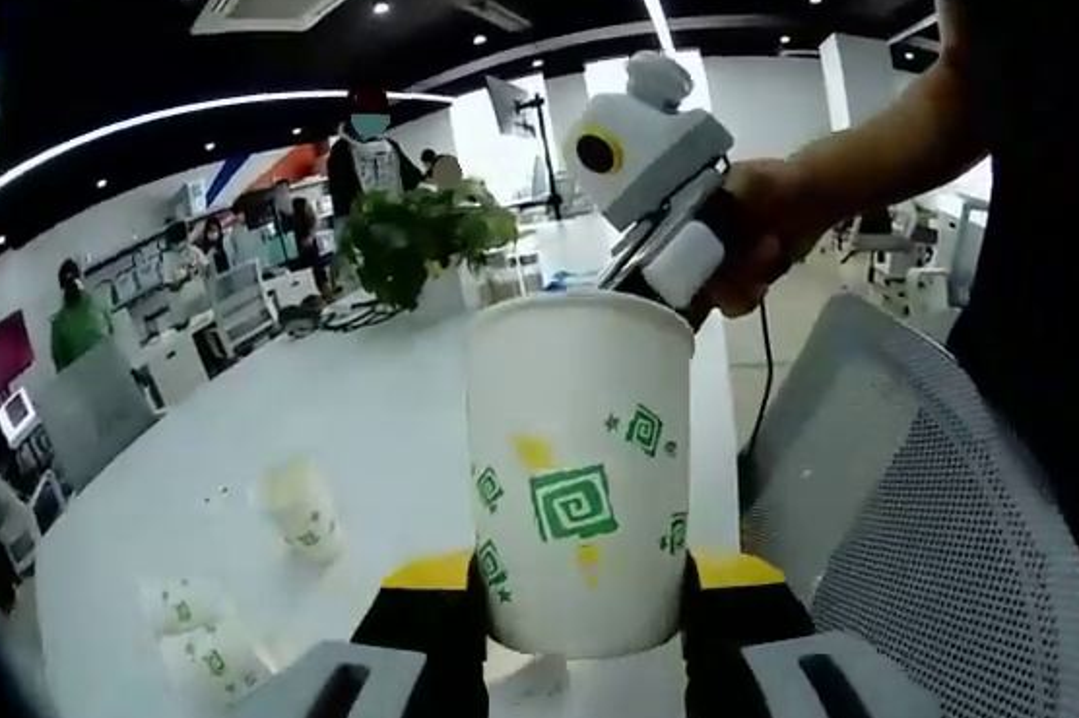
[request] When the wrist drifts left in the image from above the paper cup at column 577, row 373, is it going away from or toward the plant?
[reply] Toward.
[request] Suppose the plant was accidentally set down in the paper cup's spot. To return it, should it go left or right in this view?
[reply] Left.
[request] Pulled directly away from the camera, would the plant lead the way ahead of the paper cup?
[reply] Yes.
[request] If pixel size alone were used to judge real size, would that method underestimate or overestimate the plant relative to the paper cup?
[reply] Underestimate.
